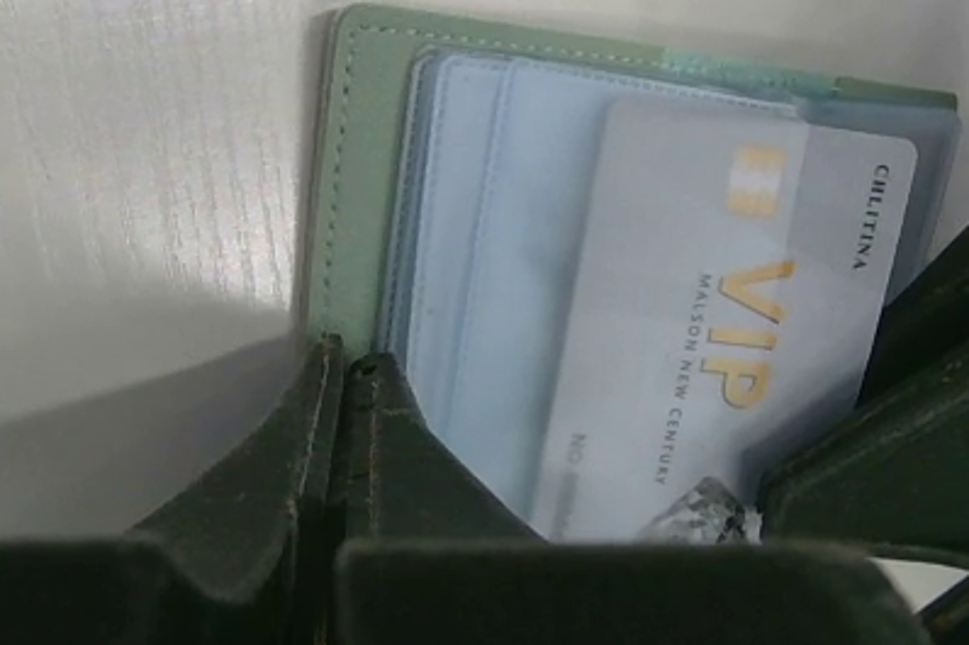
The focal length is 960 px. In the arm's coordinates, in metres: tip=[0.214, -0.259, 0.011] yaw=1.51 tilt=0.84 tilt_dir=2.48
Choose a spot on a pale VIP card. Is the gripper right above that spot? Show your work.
Pale VIP card: at (741, 232)
Going straight down, the gripper lands at: (350, 368)
Offset right in the picture ~ 0.050 m
Offset up in the picture ~ 0.022 m
Picture right, in the arm's axes = (cos(yaw), sin(yaw)) = (cos(1.51), sin(1.51)) = (0.061, 0.998)
Picture up, in the arm's axes = (-sin(yaw), cos(yaw)) = (-0.998, 0.061)
Move = offset right * picture right + offset up * picture up = 0.050 * (0.061, 0.998) + 0.022 * (-0.998, 0.061) = (-0.019, 0.051) m
Goal = tip + move = (0.214, -0.259) + (-0.019, 0.051) = (0.195, -0.208) m
Length of the move = sqrt((-0.019)**2 + 0.051**2) = 0.054 m
Lined up (within 0.02 m)? 0.054 >= 0.02, so no
